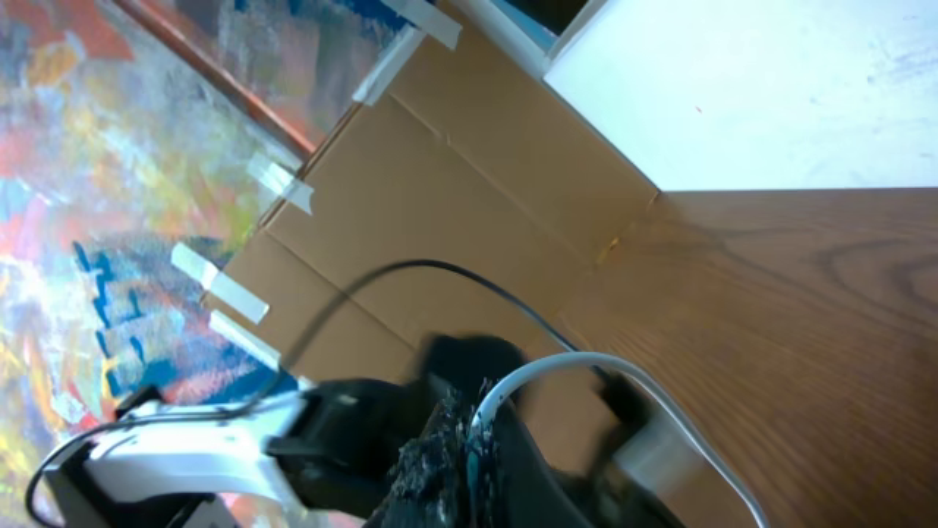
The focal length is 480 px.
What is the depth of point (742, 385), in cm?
48.7
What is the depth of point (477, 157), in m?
0.986
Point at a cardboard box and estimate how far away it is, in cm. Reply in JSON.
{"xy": [463, 175], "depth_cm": 98.9}
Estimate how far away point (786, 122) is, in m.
0.540
